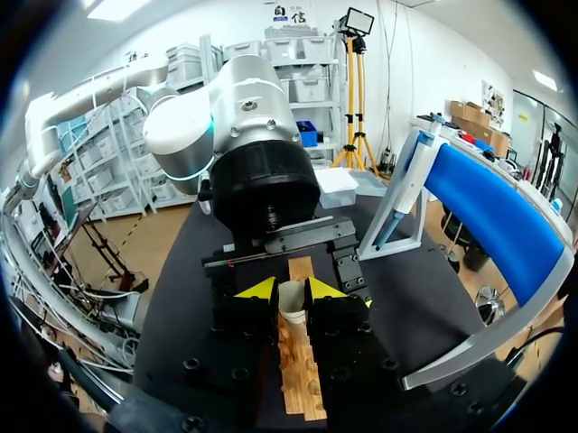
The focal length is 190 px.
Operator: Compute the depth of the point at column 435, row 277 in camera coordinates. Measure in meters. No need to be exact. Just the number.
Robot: 0.30
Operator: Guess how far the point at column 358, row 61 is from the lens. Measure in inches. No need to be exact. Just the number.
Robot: 54
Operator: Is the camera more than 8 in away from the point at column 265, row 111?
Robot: No.
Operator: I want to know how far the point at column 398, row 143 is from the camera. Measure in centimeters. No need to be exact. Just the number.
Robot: 232
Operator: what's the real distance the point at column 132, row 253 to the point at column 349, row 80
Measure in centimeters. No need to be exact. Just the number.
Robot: 267
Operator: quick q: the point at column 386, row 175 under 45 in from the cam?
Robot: No.
